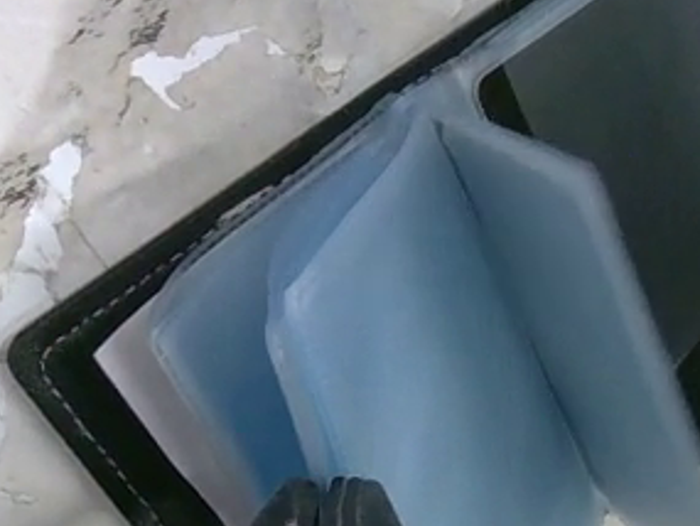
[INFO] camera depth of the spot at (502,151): 15.8 cm
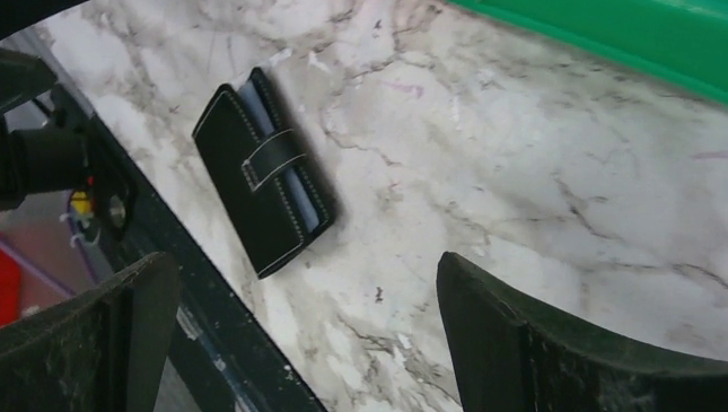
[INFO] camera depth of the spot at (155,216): 41.2 cm
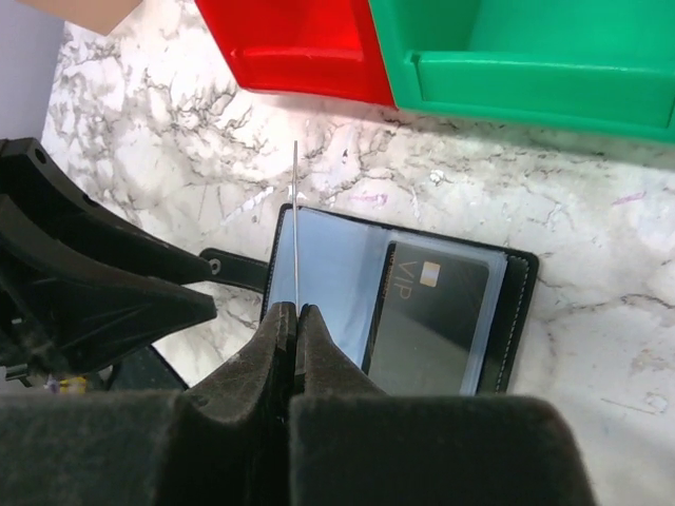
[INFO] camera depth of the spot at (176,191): 37.9 cm
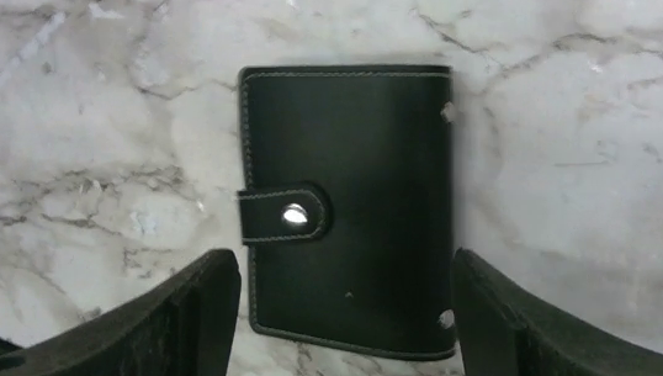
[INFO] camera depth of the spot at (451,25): 18.5 cm
